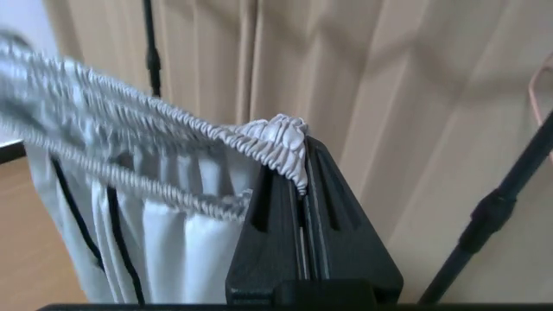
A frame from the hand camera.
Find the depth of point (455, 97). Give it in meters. 0.522 m.
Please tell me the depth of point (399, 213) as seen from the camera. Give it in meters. 0.725 m.
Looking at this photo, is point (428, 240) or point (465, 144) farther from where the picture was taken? Point (428, 240).
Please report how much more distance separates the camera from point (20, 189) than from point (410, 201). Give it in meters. 0.700 m.
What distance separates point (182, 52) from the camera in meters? 0.804 m.
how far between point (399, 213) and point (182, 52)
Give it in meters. 0.742 m.
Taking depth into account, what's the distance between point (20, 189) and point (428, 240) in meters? 1.795 m.
